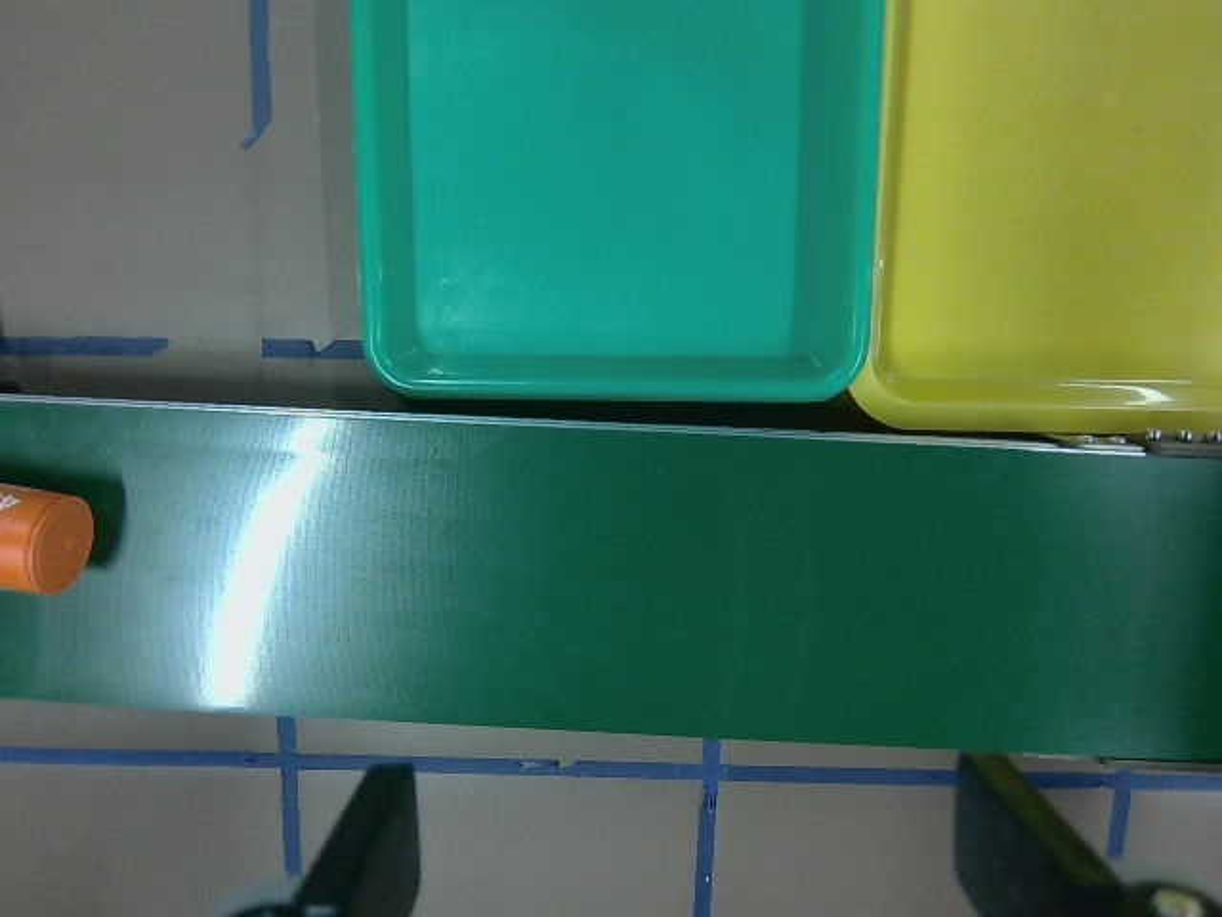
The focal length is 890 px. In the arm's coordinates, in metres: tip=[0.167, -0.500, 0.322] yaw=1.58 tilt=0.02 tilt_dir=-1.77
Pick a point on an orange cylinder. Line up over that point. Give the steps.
Orange cylinder: pixel (44, 526)
Spot straight below the gripper: (654, 524)
Error right in the picture ≈ -0.270 m
Error up in the picture ≈ 0.008 m
Picture right, in the arm's axes = (cos(yaw), sin(yaw)) = (cos(1.58), sin(1.58)) = (-0.009, 1.000)
Picture up, in the arm's axes = (-sin(yaw), cos(yaw)) = (-1.000, -0.009)
Move = error right * picture right + error up * picture up = -0.270 * (-0.009, 1.000) + 0.008 * (-1.000, -0.009) = (-0.006, -0.270) m
Goal = tip + move = (0.167, -0.500) + (-0.006, -0.270) = (0.161, -0.770) m
Length of the move = sqrt((-0.006)^2 + (-0.270)^2) = 0.270 m
Lined up already (within 0.02 m)? 0.270 >= 0.02, so no
